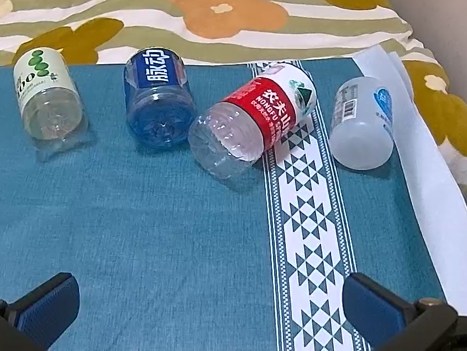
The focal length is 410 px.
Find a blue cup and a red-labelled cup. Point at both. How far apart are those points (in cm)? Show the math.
Blue cup: at (156, 99), depth ≈ 34.9 cm
Red-labelled cup: at (254, 120), depth ≈ 34.0 cm
Gap across the image ≈ 8.5 cm
Depth gap = 34.9 - 34.0 = 0.9 cm
Distance = sqrt(gap across the image^2 + depth gap^2) = sqrt(8.5^2 + 0.9^2) = 8.5 cm
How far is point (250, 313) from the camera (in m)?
0.293
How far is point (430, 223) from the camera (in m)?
0.289
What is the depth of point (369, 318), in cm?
10.9
